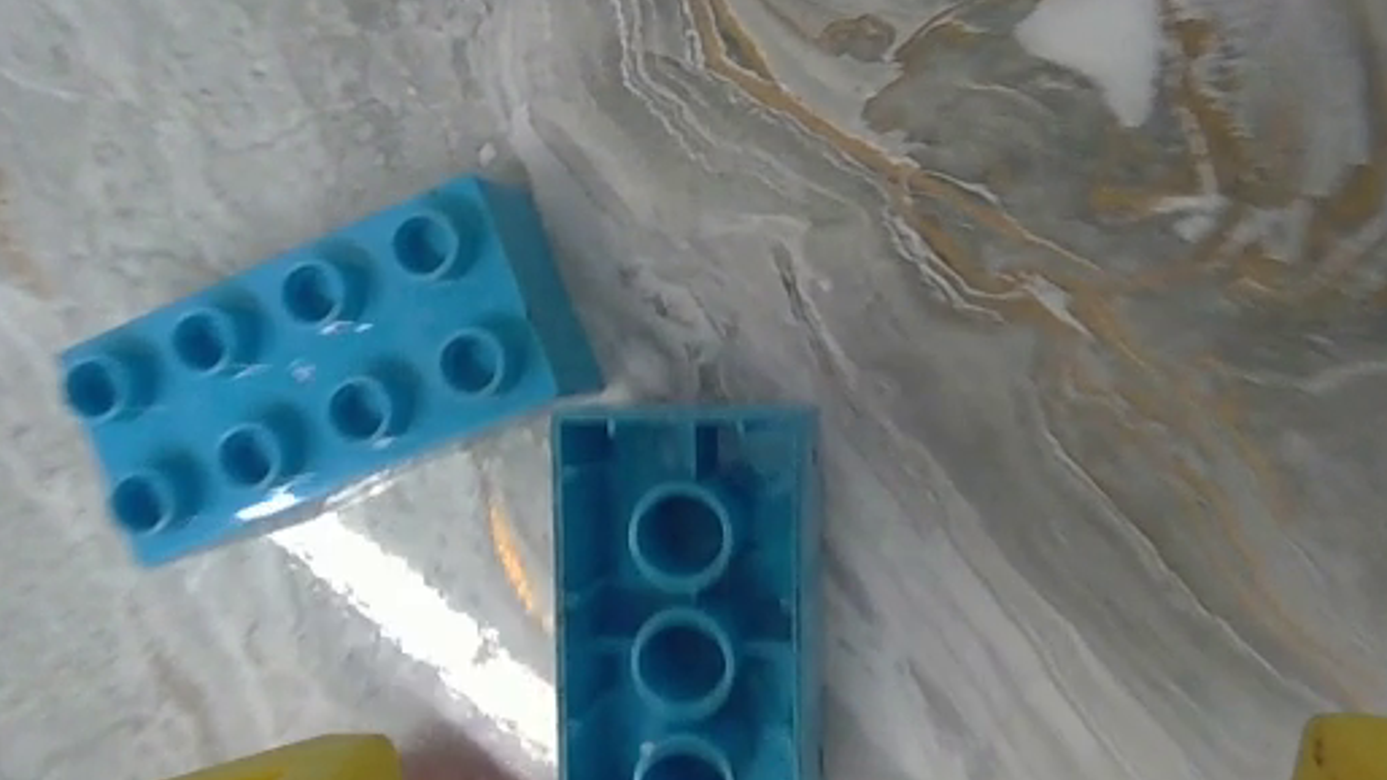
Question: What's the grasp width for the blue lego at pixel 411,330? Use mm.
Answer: About 30 millimetres.

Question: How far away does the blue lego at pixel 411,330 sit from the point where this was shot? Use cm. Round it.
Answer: About 14 centimetres.

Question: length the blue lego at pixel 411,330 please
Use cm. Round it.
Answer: About 7 centimetres.

